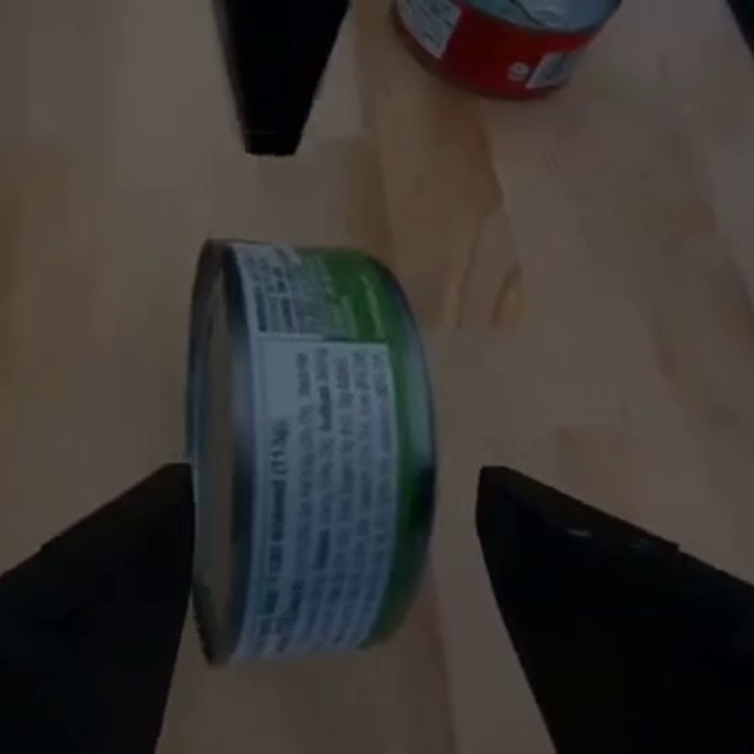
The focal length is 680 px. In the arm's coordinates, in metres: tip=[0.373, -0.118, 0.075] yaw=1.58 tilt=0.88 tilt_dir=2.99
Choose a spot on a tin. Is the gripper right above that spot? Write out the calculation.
Tin: pixel (304, 445)
Spot straight below the gripper: (346, 501)
Gap right in the picture ~ -0.008 m
Gap up in the picture ~ 0.006 m
Picture right, in the arm's axes = (cos(yaw), sin(yaw)) = (cos(1.58), sin(1.58)) = (-0.009, 1.000)
Picture up, in the arm's axes = (-sin(yaw), cos(yaw)) = (-1.000, -0.009)
Move = gap right * picture right + gap up * picture up = -0.008 * (-0.009, 1.000) + 0.006 * (-1.000, -0.009) = (-0.006, -0.008) m
New position = tip + move = (0.373, -0.118) + (-0.006, -0.008) = (0.367, -0.126) m
Distance to move = sqrt((-0.006)**2 + (-0.008)**2) = 0.010 m
Lined up (within 0.02 m)? 0.010 < 0.02, so yes
